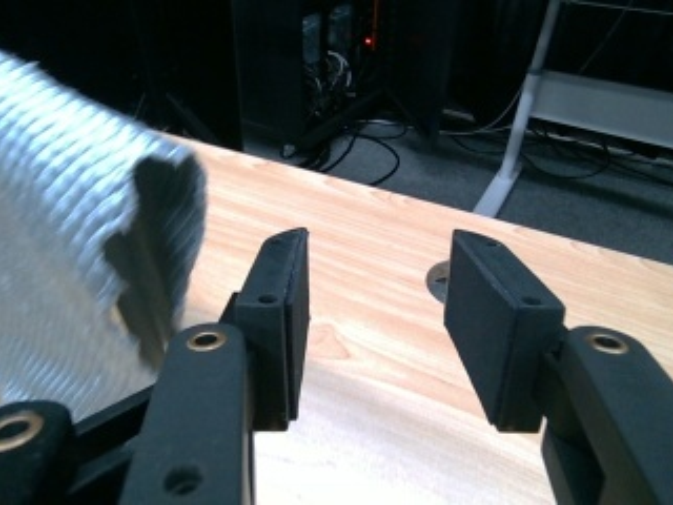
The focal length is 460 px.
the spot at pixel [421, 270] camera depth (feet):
1.1
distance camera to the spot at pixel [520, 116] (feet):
4.6
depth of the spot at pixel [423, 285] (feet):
1.0
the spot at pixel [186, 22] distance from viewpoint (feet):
4.5
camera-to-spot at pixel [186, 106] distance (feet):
4.8
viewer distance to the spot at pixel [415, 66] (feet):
5.2
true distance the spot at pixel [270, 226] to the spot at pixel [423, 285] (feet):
0.4
